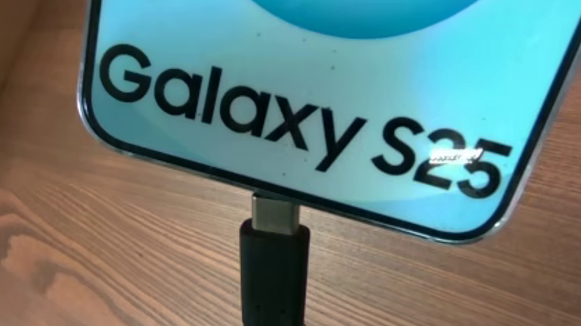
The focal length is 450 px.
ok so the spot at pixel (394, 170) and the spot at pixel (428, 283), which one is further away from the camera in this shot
The spot at pixel (428, 283)
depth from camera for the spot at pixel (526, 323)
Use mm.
Around 308 millimetres
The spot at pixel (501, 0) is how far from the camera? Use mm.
Around 60 millimetres
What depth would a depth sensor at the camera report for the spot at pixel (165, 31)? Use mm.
Around 68 millimetres
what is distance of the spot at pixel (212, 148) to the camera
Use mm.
Around 69 millimetres
